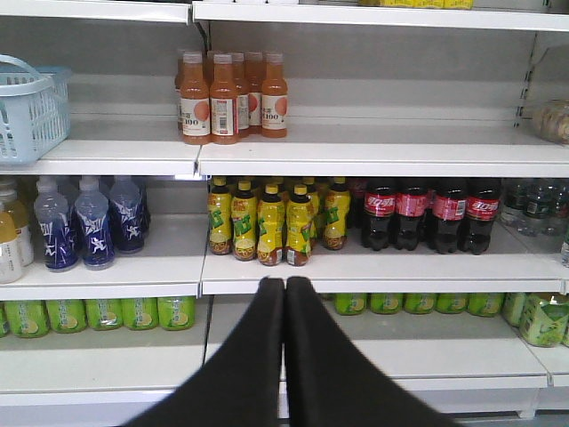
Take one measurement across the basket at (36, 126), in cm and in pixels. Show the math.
True span ≈ 17.1 cm
Edges: (36, 69), (36, 160)
Span in the image = 160 - 69 = 91 px
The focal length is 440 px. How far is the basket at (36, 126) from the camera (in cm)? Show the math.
Distance = focal length × true span / span in the image = 440 × 17.1 / 91 = 82.7 cm
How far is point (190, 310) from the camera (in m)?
1.246
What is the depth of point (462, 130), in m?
1.213
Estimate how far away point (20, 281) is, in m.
1.003
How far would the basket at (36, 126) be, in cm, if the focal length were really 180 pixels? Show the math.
Distance = focal length × true span / span in the image = 180 × 17.1 / 91 = 33.8 cm
